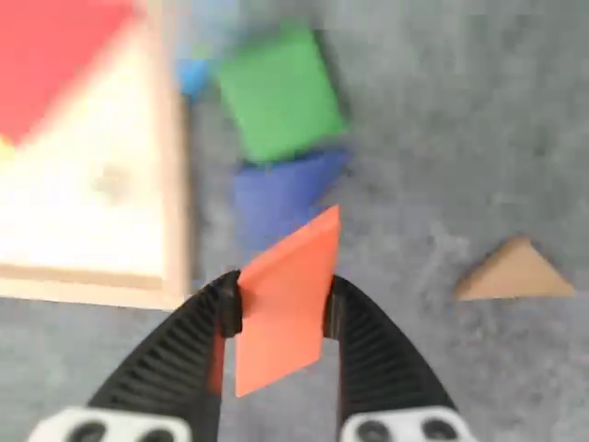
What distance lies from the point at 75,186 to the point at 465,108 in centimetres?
15.0

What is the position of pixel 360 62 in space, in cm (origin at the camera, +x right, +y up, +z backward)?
(2.4, 5.3, -14.5)

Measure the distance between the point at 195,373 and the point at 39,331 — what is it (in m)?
0.142

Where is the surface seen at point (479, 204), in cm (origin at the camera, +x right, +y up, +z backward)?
(7.3, 0.4, -16.3)

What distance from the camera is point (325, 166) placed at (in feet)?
0.502

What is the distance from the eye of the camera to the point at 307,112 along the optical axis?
0.481 feet

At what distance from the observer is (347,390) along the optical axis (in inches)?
3.33

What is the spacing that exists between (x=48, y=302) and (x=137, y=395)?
13.0 cm

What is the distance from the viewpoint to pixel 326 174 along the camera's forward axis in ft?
0.507

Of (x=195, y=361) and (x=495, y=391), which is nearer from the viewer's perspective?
(x=195, y=361)

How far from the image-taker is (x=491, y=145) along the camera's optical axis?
0.154m

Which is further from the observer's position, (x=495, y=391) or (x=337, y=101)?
(x=495, y=391)

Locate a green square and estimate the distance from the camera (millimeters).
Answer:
(279, 93), 145 millimeters

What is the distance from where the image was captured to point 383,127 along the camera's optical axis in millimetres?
153

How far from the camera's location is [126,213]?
0.167m

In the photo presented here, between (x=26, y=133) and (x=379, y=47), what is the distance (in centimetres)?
12.9

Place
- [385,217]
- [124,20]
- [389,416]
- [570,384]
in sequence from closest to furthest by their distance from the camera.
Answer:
[389,416], [124,20], [385,217], [570,384]

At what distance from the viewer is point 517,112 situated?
150 mm
